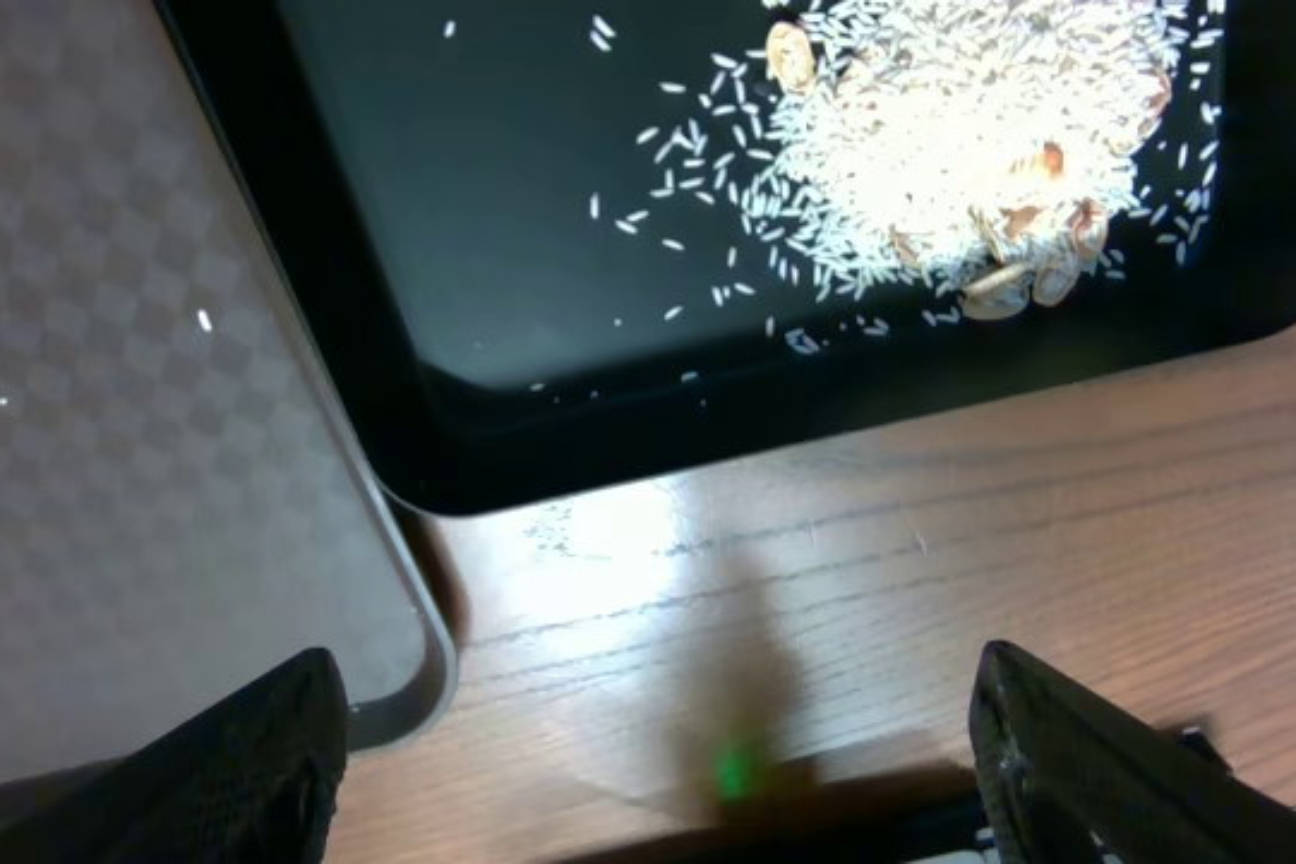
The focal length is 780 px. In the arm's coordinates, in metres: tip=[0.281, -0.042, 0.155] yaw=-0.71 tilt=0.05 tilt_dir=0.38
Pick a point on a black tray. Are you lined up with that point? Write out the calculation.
Black tray: pixel (510, 123)
Where the gripper would land: (635, 340)
Gap right in the picture ≈ -0.036 m
Gap up in the picture ≈ 0.064 m
Picture right, in the arm's axes = (cos(yaw), sin(yaw)) = (cos(-0.71), sin(-0.71)) = (0.758, -0.652)
Picture up, in the arm's axes = (-sin(yaw), cos(yaw)) = (0.652, 0.758)
Move = gap right × picture right + gap up × picture up = -0.036 × (0.758, -0.652) + 0.064 × (0.652, 0.758) = (0.014, 0.072) m
New position = tip + move = (0.281, -0.042) + (0.014, 0.072) = (0.295, 0.030) m
Length of the move = √(0.014² + 0.072²) = 0.073 m
Lined up (within 0.02 m)? 0.073 ≥ 0.02, so no
